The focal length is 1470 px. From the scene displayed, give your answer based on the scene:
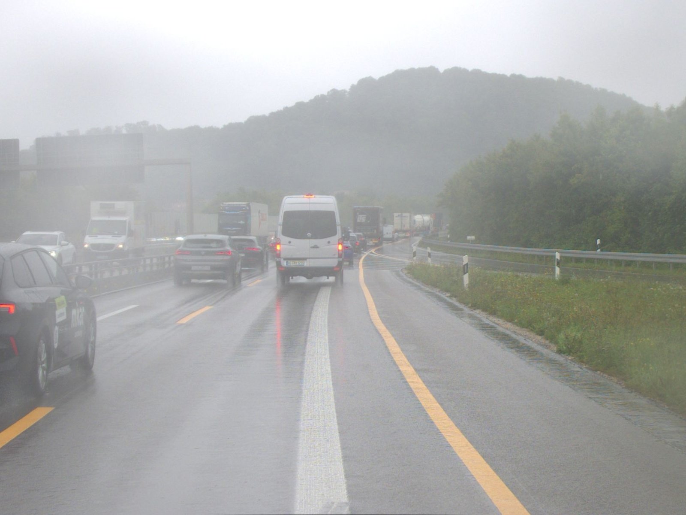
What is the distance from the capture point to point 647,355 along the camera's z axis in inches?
677

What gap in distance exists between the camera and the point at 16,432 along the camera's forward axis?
11676mm

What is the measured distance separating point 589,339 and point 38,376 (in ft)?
29.6

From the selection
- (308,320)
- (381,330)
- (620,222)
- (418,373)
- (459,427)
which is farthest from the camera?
(620,222)

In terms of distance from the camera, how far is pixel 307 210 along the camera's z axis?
41.8 metres

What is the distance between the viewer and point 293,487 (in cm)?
880

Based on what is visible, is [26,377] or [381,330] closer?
[26,377]

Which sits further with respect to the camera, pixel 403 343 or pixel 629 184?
pixel 629 184

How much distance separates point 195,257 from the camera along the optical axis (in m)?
42.0

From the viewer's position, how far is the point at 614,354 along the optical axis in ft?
57.3

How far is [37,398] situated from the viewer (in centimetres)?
1236

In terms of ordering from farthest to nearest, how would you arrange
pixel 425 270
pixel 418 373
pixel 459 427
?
pixel 425 270 > pixel 418 373 > pixel 459 427

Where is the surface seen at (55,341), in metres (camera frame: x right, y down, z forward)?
(-2.41, 0.70, 12.28)

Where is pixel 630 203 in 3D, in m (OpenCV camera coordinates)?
(14.97, -2.79, 76.66)

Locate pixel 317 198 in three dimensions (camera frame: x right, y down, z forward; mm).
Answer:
(-744, -1668, 42025)

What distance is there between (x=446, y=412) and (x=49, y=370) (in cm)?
347

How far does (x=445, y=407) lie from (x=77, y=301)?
3.36 metres

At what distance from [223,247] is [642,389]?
2828 centimetres

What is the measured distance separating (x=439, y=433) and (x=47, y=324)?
3.43m

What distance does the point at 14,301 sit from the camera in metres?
12.3

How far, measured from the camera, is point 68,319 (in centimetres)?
1407

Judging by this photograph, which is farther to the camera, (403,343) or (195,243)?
(195,243)

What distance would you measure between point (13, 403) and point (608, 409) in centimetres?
510
